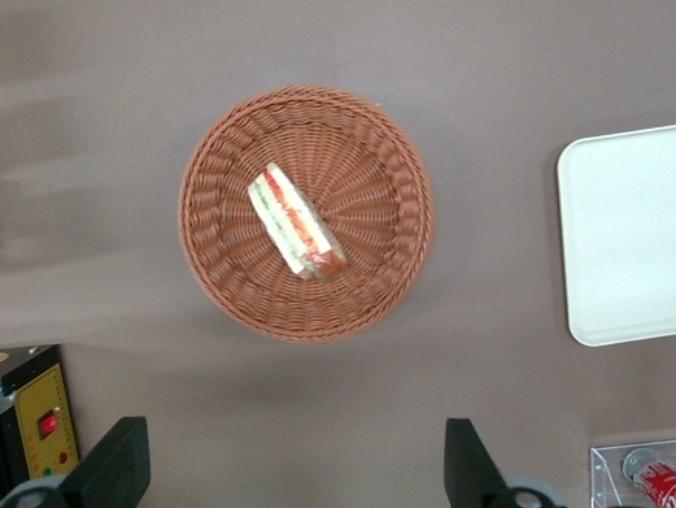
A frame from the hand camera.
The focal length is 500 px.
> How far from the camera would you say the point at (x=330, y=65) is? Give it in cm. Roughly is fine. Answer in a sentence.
Looking through the camera, the point at (x=330, y=65) is about 61 cm away.
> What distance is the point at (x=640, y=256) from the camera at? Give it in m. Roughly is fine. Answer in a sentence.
The camera is separated from the point at (x=640, y=256) by 0.64 m.
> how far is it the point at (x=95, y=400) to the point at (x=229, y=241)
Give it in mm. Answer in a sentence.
The vector from the point at (x=95, y=400) to the point at (x=229, y=241) has a length of 288 mm.
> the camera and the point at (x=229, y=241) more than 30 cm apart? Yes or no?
Yes.
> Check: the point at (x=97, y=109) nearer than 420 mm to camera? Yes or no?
No.
